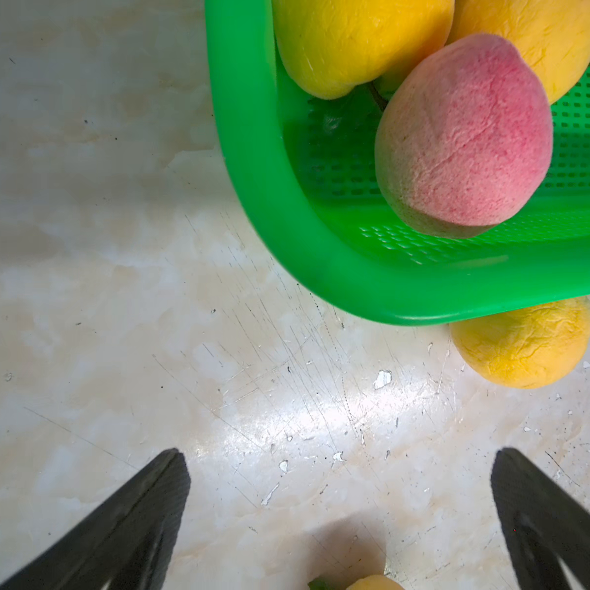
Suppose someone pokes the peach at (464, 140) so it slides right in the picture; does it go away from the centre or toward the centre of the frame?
away from the centre

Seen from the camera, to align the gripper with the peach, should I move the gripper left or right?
right

